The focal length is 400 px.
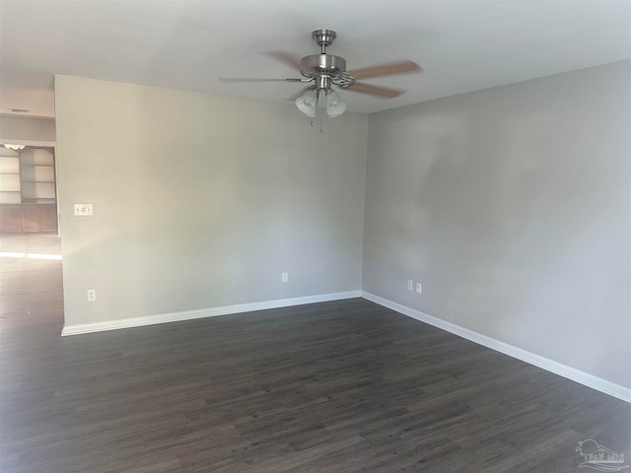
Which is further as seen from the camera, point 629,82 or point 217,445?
point 629,82

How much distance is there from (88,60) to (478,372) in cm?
414

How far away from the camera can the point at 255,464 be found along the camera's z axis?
2.21m

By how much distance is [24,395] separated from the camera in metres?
2.86

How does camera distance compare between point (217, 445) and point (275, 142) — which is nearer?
point (217, 445)

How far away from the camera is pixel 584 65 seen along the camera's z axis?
3.08m

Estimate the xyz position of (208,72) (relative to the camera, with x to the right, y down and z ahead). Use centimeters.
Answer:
(-94, -145, 356)

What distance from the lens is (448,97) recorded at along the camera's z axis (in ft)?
14.0

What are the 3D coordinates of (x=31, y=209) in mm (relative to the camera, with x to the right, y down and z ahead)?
(-7412, -707, 10523)

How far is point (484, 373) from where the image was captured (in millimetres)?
3400

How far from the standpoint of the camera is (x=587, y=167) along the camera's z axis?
3154 millimetres

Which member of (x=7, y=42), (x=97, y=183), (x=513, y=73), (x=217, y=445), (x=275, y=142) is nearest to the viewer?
(x=217, y=445)

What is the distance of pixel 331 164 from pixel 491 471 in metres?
3.91

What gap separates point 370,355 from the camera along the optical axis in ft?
12.3

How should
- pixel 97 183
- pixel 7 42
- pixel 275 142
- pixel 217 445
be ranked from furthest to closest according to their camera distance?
1. pixel 275 142
2. pixel 97 183
3. pixel 7 42
4. pixel 217 445

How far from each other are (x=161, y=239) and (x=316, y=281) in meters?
2.06

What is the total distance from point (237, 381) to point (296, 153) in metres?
2.91

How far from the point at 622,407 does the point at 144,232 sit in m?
4.45

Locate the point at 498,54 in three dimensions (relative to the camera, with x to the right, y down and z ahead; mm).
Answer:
(1316, -1309, 2906)

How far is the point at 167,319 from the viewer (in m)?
4.50

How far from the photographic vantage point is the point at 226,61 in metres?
3.21

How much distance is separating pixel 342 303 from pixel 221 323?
170cm

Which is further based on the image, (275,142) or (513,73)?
(275,142)
